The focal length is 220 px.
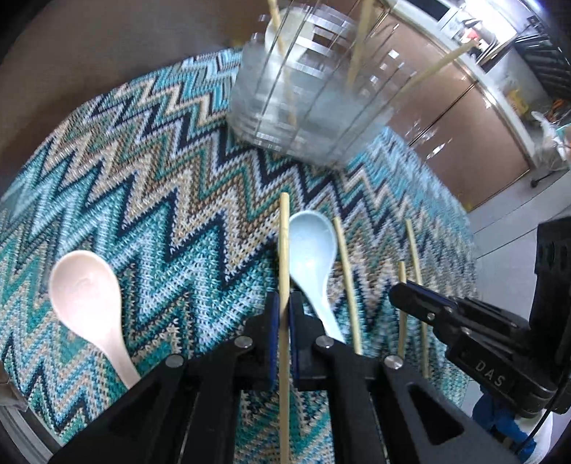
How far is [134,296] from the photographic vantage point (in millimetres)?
112

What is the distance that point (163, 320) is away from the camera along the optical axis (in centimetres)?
11.4

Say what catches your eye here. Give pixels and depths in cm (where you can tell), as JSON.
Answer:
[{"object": "wire utensil basket", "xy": [310, 88]}, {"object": "zigzag mat", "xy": [159, 212], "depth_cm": 14.2}, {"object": "pale wooden chopstick", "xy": [283, 230], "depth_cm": 12.9}, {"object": "pink spoon", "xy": [84, 295]}, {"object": "light blue spoon", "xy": [310, 242], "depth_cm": 16.2}]

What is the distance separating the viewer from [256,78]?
14.7 cm

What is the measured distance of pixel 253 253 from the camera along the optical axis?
157 mm

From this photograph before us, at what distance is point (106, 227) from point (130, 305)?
0.191 feet

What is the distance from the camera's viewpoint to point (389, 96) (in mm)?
142

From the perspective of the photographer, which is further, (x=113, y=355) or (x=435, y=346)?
(x=435, y=346)

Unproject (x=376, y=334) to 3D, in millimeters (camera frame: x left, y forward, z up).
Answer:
(-78, 166, -87)

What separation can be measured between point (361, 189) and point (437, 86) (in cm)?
85.0

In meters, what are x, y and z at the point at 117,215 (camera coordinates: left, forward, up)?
(0.120, 0.127, 0.013)

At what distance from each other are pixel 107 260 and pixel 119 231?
0.023 metres

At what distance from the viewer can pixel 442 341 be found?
0.321 feet

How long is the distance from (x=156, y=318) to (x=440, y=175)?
1.138 meters

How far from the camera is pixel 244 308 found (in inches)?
5.45

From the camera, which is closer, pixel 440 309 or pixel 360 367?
pixel 360 367

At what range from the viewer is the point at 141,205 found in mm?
138
